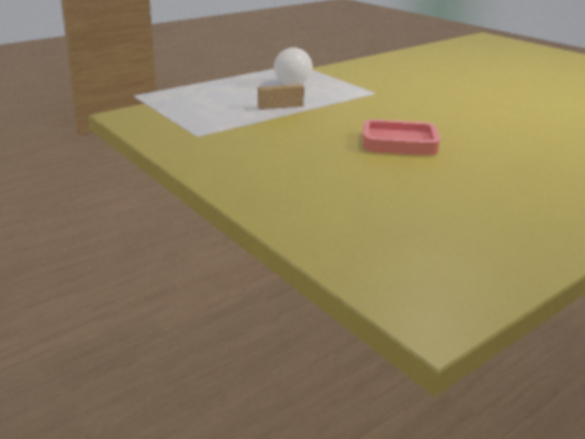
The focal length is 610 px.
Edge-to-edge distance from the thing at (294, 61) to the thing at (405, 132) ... 8.7 inches
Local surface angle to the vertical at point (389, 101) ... 90 deg
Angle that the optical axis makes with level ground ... 30 deg
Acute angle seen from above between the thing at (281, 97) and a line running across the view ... 16 deg
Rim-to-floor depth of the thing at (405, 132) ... 0.5 inches
